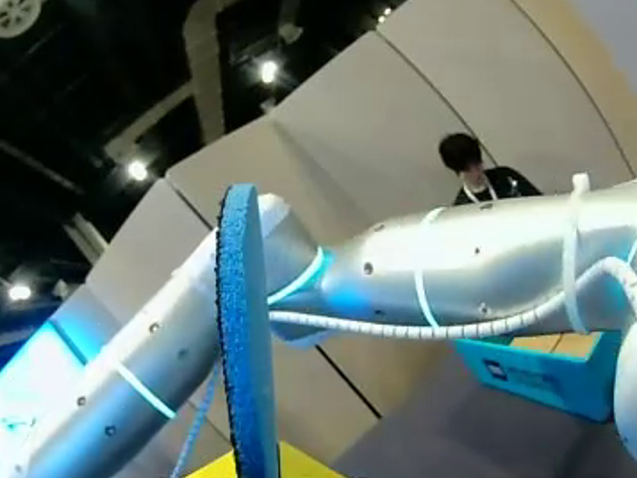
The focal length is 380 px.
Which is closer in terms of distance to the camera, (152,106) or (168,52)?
(168,52)

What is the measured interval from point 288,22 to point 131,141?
10.030 ft

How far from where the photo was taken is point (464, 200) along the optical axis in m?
1.83

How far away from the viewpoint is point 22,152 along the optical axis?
3751 millimetres

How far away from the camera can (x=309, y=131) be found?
2008mm

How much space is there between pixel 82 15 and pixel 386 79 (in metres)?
3.39

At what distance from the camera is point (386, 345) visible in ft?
5.96

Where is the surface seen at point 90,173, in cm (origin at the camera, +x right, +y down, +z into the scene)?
(-355.2, -118.8, 515.5)

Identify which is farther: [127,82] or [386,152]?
[127,82]

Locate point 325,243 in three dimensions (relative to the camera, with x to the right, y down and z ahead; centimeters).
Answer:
(3.5, 2.1, 186.0)

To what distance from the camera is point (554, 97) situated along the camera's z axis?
5.819 feet

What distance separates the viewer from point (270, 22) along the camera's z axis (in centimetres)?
499.6

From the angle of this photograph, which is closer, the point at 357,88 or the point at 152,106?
the point at 357,88

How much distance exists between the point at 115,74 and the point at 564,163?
15.830ft

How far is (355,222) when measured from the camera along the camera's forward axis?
1982mm

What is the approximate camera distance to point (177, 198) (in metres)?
1.62

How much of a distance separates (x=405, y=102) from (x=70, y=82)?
3968mm

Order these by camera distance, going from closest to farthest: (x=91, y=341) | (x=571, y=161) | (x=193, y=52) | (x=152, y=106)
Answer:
(x=91, y=341) → (x=571, y=161) → (x=193, y=52) → (x=152, y=106)

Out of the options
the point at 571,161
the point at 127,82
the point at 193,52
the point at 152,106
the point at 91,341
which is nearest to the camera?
the point at 91,341

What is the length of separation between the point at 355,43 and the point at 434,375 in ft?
5.88

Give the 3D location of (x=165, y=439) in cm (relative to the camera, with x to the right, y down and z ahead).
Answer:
(-82.1, 107.4, 170.0)

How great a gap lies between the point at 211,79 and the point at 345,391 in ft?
17.04

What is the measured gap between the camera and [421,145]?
1.98 metres
